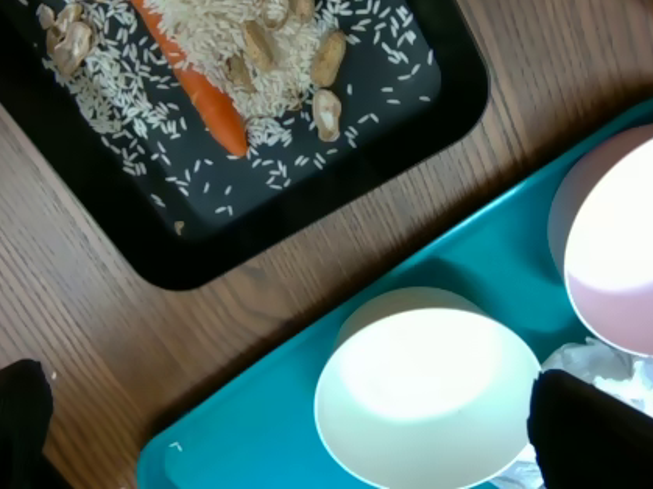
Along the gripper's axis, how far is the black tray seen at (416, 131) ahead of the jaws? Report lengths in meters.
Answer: 0.177
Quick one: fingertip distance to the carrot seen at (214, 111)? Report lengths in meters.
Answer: 0.172
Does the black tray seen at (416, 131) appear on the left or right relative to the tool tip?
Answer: right
